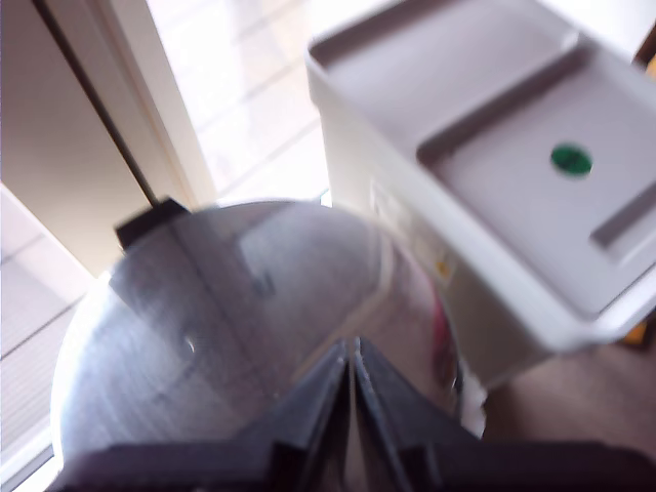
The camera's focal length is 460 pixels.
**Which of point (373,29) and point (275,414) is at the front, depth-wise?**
point (275,414)

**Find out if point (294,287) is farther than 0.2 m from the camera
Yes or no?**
Yes

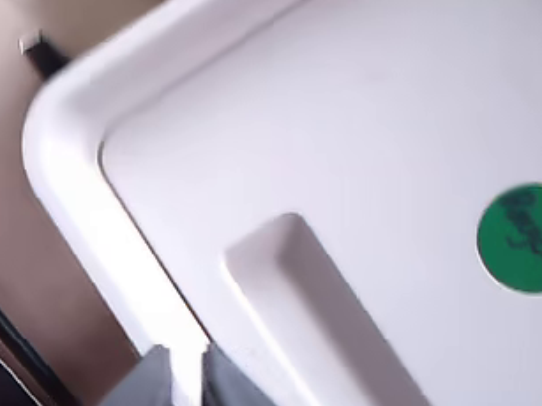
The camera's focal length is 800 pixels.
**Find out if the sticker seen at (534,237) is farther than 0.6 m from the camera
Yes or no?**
No

